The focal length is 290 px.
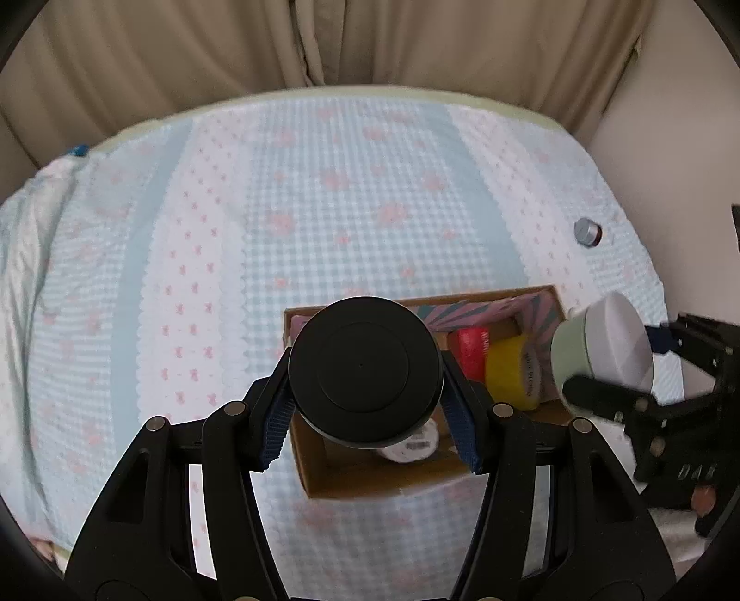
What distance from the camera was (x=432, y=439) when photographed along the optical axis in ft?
0.738

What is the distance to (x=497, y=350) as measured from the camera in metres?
0.314

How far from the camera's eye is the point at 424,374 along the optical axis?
9.8cm

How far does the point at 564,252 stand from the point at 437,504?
19.25 inches

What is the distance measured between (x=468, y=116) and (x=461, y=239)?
39.7cm

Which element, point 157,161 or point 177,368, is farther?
point 157,161

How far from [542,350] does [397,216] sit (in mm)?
294

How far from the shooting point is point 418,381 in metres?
0.096

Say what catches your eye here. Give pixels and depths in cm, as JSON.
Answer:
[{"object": "cardboard box", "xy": [319, 481], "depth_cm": 23.1}, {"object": "black-lidded jar", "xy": [364, 372], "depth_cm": 9.7}, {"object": "red container", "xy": [471, 354], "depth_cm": 32.7}, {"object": "white labelled lid", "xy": [411, 446], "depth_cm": 22.3}]

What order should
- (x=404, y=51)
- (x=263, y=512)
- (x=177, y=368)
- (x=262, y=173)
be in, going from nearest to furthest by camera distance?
(x=263, y=512), (x=177, y=368), (x=262, y=173), (x=404, y=51)

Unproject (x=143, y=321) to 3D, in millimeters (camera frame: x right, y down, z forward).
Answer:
(-342, 49, 329)

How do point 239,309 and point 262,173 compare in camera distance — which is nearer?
point 239,309

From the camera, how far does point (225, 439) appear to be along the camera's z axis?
2.49 inches

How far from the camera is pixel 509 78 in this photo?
57.5cm

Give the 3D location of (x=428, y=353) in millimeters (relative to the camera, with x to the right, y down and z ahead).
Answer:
(22, 24, 101)

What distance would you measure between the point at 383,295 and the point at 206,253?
27.5 cm

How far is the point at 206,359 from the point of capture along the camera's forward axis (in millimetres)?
325

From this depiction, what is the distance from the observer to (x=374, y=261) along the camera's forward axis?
1.333 feet
